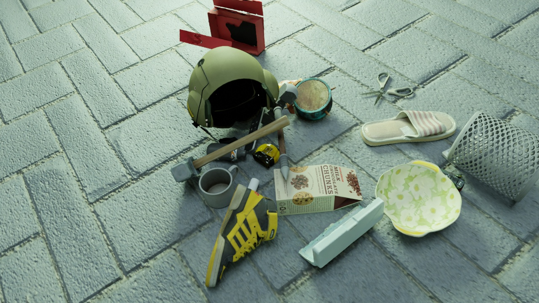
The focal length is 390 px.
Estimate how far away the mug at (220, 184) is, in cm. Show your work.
Edge pixels: (218, 167), (218, 208)
Real size parallel to the image plane ≈ 10.5 cm
Apparent size = 208 - 167 = 41 px
Distance = focal length × real size / apparent size = 390 × 10.5 / 41 = 99.9 cm
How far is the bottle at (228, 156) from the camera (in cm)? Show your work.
Edge pixels: (206, 150), (246, 154)
Real size parallel to the image plane ≈ 11.2 cm
Apparent size = √((246 - 206)² + (154 - 150)²) = 40 px
Distance = focal length × real size / apparent size = 390 × 11.2 / 40 = 109.2 cm
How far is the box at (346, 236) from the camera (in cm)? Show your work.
Edge pixels: (308, 261), (382, 200)
Real size parallel to the image plane ≈ 21.5 cm
Apparent size = √((382 - 308)² + (261 - 200)²) = 96 px
Distance = focal length × real size / apparent size = 390 × 21.5 / 96 = 87.3 cm
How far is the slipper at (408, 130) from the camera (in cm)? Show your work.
Edge pixels: (360, 130), (456, 122)
Real size parallel to the image plane ≈ 26.7 cm
Apparent size = √((456 - 360)² + (130 - 122)²) = 96 px
Distance = focal length × real size / apparent size = 390 × 26.7 / 96 = 108.5 cm
